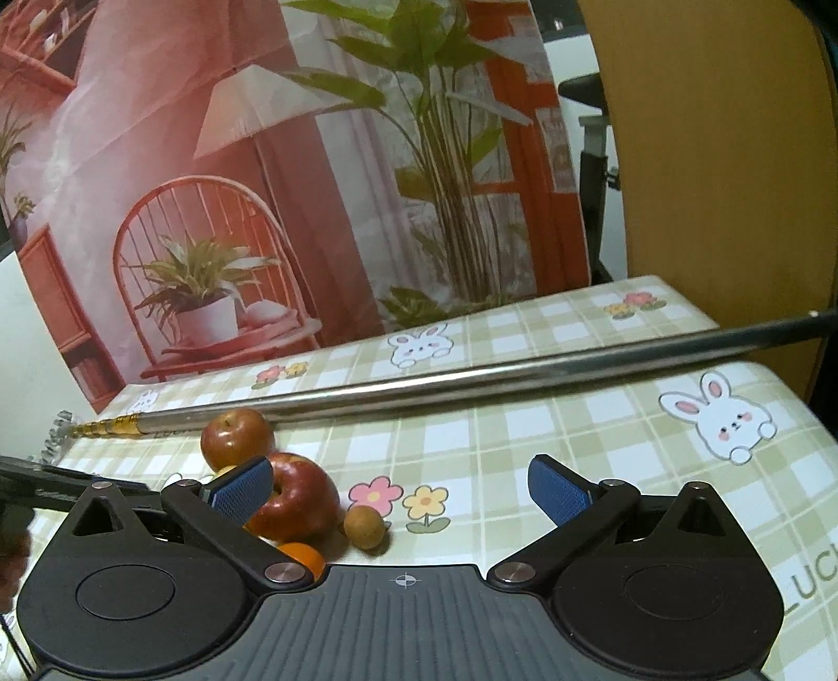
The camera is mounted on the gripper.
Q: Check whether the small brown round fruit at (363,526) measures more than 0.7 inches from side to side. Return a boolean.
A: True
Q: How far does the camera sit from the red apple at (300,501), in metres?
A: 0.225 metres
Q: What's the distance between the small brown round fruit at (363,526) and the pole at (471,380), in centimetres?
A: 15.0 centimetres
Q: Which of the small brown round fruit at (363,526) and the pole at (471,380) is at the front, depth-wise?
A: The small brown round fruit
